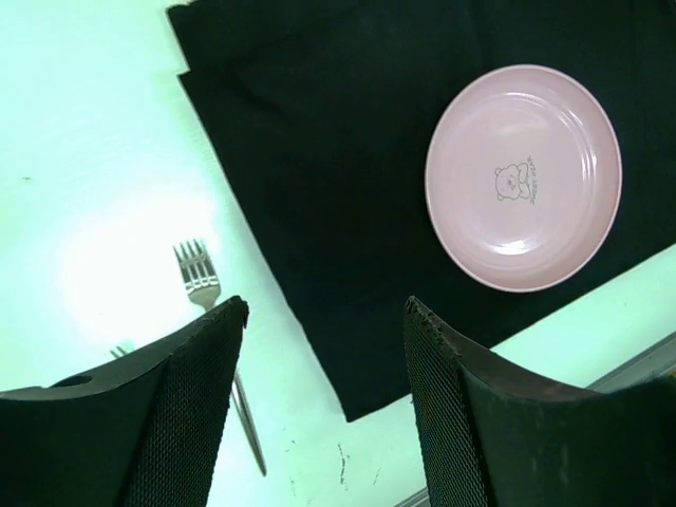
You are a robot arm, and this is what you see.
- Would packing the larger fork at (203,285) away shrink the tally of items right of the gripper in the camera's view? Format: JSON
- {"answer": "no"}
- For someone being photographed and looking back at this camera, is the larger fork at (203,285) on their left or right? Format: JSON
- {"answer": "right"}
